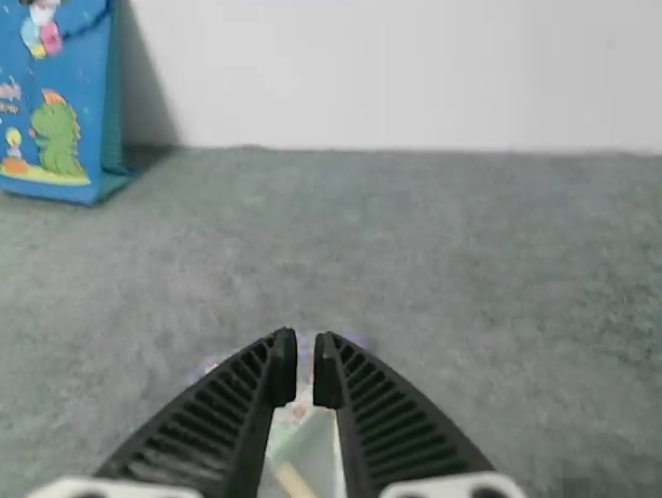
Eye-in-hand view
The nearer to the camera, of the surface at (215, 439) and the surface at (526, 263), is the surface at (215, 439).
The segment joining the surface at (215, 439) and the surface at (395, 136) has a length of 0.51 meters.
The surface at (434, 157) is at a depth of 0.54 meters.
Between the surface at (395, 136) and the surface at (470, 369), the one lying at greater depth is the surface at (395, 136).
